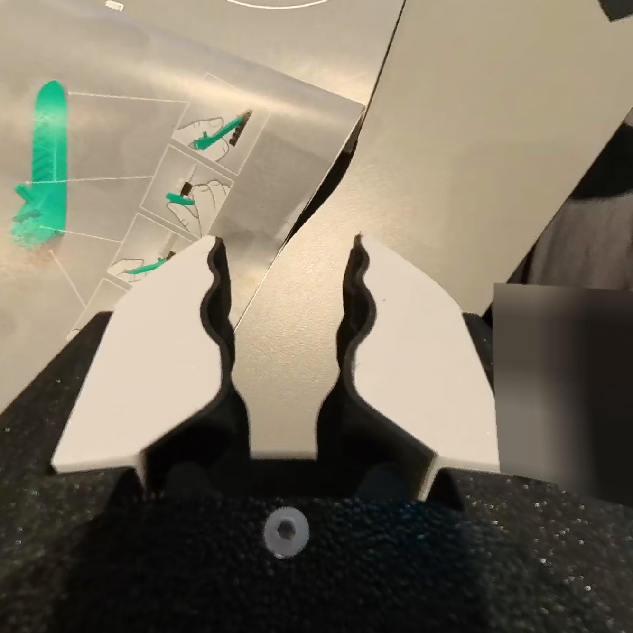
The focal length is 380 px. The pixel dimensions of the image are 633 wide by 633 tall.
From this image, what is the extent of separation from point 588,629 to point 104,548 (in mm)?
56

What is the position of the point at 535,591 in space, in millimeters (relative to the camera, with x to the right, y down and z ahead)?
(25, 31, 50)

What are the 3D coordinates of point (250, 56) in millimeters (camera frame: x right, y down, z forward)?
(-29, -113, 151)

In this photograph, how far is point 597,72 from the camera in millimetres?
165

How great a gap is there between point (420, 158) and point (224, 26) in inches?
4.12

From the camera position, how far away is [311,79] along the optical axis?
151 mm

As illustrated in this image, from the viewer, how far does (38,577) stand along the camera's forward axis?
47 millimetres

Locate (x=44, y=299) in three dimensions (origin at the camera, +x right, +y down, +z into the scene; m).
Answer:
(-0.101, -0.007, 0.134)

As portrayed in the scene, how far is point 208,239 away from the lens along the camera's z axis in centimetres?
11.6

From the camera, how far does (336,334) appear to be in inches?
5.67

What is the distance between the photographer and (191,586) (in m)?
0.047

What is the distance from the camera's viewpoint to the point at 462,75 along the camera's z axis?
16.0cm

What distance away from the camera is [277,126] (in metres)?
0.126

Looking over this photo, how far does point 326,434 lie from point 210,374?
0.243ft

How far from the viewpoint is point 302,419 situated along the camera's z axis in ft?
0.459
